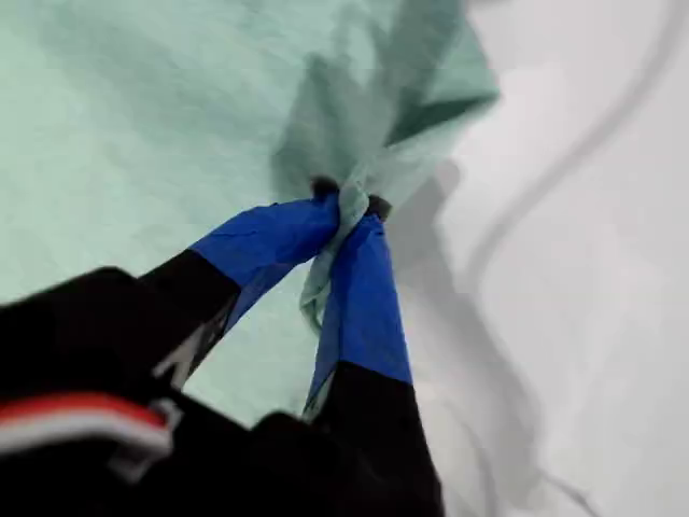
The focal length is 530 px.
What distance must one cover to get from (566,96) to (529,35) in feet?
0.083

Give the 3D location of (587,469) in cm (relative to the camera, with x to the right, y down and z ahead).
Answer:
(11.7, 10.0, 25.3)

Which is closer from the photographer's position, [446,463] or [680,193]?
[680,193]

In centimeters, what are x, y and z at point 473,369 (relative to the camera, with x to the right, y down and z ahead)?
(6.6, 5.6, 26.3)

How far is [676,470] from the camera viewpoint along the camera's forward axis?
236 mm

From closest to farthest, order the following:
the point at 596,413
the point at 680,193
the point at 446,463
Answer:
the point at 680,193, the point at 596,413, the point at 446,463

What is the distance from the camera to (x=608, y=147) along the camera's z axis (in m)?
0.193

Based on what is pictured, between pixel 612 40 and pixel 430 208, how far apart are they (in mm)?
91

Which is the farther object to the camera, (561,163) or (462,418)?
(462,418)

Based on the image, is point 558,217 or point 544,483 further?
point 544,483

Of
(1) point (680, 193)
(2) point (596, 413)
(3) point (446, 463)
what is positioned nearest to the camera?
(1) point (680, 193)

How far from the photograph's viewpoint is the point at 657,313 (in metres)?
0.214

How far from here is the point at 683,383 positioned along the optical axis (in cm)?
22.1

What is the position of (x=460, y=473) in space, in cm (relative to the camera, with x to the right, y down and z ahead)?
(6.5, 11.6, 28.8)

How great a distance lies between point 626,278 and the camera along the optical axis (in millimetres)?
213

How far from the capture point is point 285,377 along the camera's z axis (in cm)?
31.4

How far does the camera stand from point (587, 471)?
253 millimetres

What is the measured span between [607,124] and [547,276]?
66 mm

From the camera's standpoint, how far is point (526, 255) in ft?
0.738

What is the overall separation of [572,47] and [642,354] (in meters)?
0.129

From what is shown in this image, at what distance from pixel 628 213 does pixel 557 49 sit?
0.068 m

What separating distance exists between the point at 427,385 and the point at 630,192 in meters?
0.137

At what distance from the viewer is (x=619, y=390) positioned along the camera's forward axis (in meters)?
0.233
